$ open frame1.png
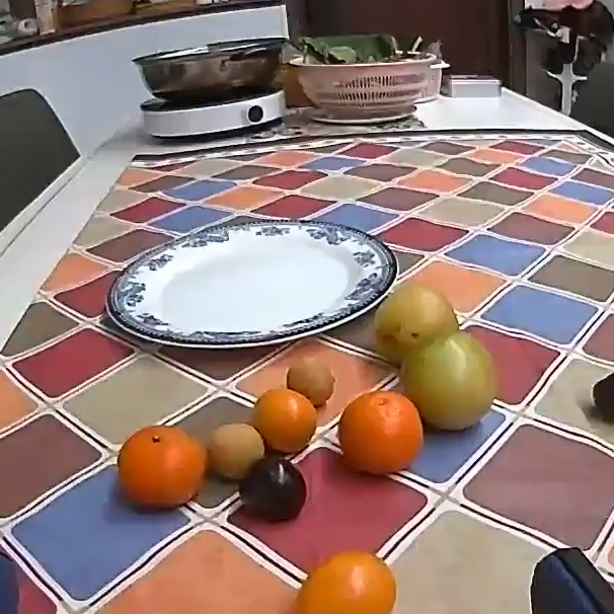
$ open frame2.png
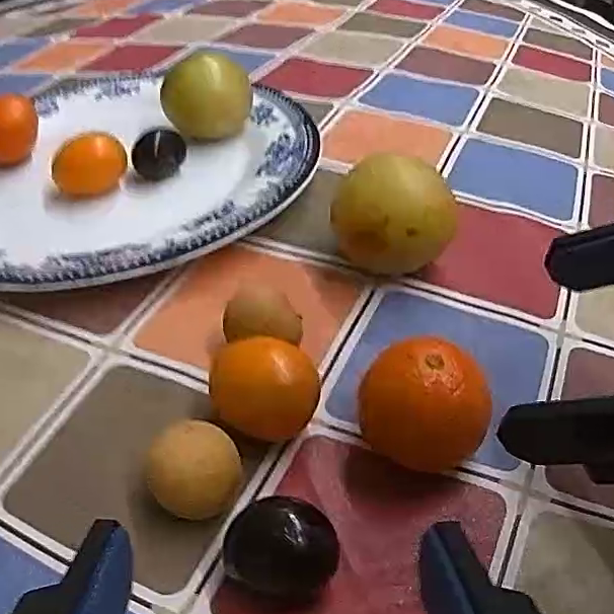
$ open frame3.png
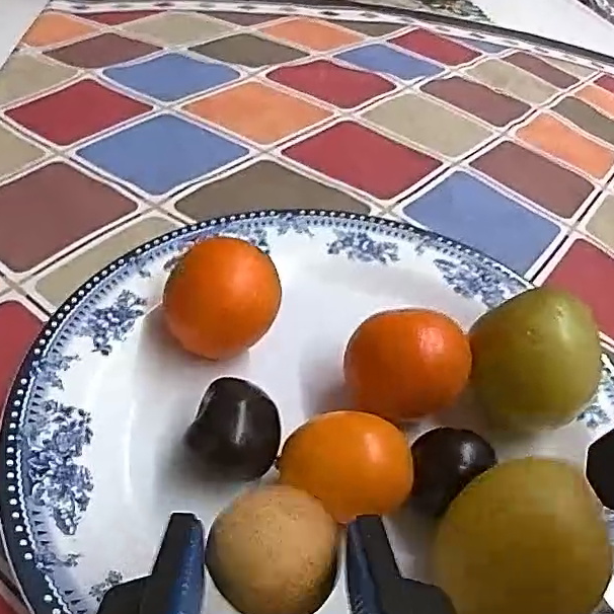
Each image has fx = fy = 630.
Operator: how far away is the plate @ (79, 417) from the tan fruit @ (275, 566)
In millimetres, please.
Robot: Approximately 98 millimeters.
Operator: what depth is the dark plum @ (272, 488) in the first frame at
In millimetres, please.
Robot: It's about 268 millimeters away.
